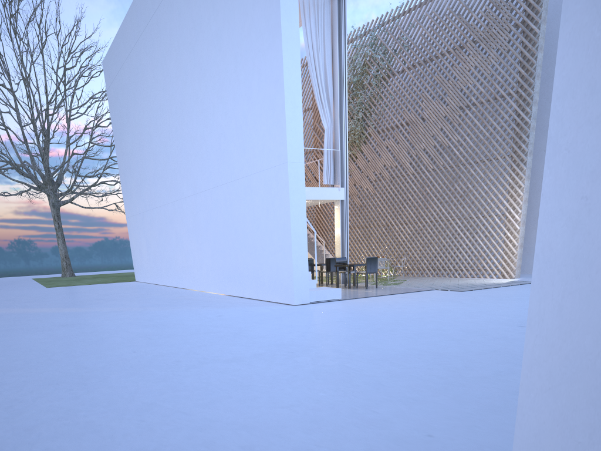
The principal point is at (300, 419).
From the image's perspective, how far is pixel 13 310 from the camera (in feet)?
20.0

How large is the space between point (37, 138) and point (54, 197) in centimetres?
150

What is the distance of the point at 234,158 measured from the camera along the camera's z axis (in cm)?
572

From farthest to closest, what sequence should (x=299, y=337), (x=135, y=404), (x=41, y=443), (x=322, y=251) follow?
(x=322, y=251) → (x=299, y=337) → (x=135, y=404) → (x=41, y=443)

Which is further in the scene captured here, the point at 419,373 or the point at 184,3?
the point at 184,3

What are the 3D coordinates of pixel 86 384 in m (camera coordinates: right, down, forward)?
(-1.07, -0.18, 2.41)

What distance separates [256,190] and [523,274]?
495 centimetres

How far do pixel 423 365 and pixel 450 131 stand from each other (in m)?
6.74

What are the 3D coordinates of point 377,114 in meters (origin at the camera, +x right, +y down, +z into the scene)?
(1.37, -5.41, 8.57)

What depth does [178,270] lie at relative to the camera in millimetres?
8481

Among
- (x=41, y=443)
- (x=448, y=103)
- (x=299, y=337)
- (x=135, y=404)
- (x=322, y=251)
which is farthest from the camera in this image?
(x=322, y=251)

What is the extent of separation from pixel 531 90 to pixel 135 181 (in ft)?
23.4

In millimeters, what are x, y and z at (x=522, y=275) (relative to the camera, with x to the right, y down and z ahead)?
(3634, -2371, 7920)

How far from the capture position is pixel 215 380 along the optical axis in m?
2.37

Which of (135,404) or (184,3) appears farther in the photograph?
(184,3)

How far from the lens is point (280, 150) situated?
4.83m

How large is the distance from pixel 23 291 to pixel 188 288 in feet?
13.2

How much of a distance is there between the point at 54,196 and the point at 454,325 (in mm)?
14749

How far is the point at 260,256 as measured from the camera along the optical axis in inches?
223

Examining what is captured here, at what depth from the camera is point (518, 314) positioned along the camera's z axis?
12.9 ft

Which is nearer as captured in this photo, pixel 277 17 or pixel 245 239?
pixel 277 17

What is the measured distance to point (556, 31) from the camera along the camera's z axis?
6.95 m

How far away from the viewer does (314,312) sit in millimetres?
4616
